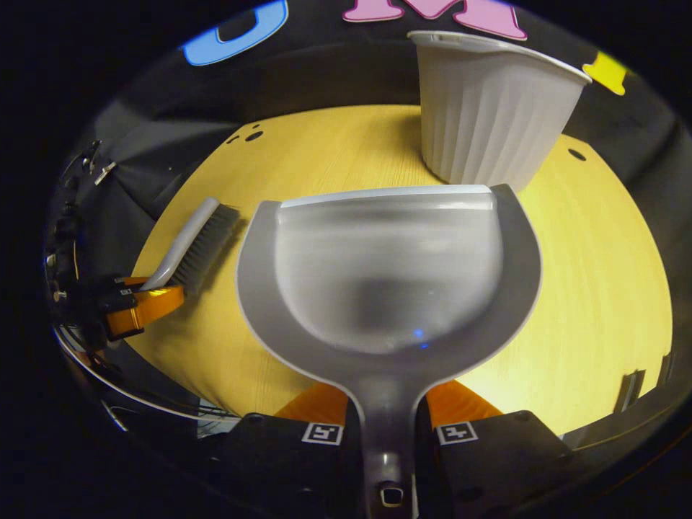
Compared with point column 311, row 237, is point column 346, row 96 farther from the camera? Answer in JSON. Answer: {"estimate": true}
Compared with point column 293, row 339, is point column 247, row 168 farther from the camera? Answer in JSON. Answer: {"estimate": true}
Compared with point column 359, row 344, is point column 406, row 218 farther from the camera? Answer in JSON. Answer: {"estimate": true}
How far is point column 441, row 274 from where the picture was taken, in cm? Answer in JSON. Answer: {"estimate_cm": 15.4}
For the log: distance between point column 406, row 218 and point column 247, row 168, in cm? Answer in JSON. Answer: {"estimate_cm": 43.4}
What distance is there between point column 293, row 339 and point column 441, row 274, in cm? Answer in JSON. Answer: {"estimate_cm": 11.4}
